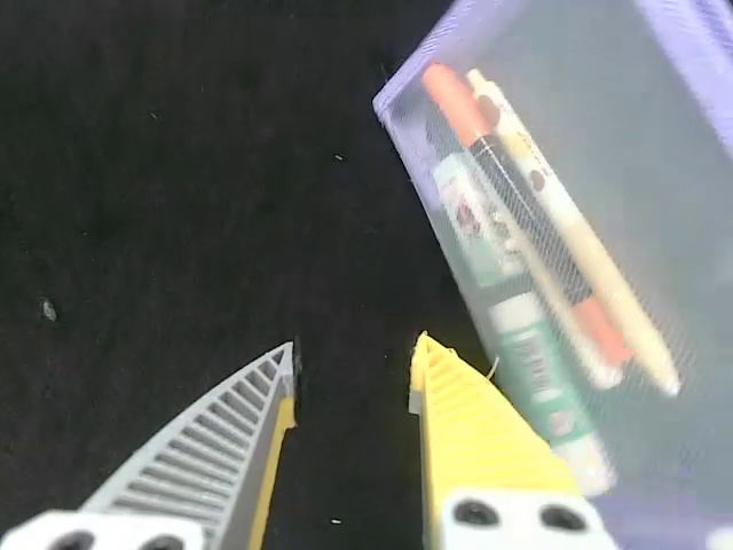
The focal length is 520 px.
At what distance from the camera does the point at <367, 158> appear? The scene depth at the point at <367, 158> is 30.2cm.
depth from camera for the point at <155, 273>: Looking through the camera, the point at <155, 273> is about 27.5cm away.
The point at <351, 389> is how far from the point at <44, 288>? The vector from the point at <44, 288> to the point at <351, 389> has a length of 16.6cm.
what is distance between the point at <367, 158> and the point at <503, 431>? The vector from the point at <367, 158> to the point at <503, 431> has a length of 21.2cm.
